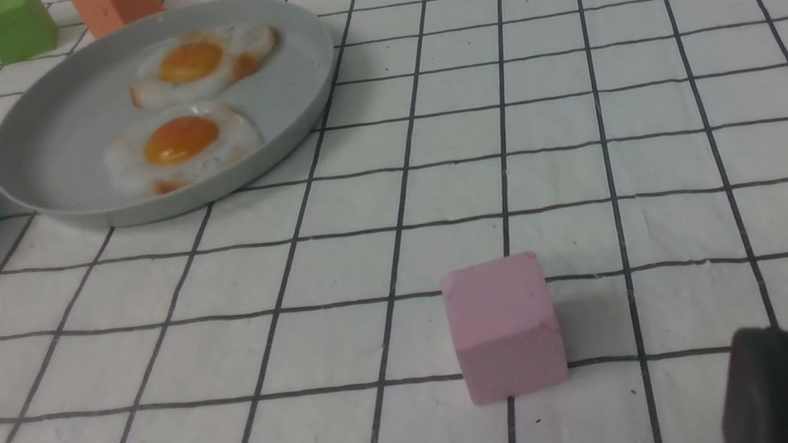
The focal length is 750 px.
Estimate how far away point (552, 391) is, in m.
0.265
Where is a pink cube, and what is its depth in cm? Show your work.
Location: (503, 326)
Edges: (486, 262), (522, 394)
Size in the image = √((522 − 486)² + (394 − 262)²) = 137 px
Physical size ≈ 4.8 cm
Depth = focal length × physical size / size in the image = 750 × 4.8 / 137 = 26.3 cm
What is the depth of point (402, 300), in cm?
30.6
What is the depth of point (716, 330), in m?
0.272
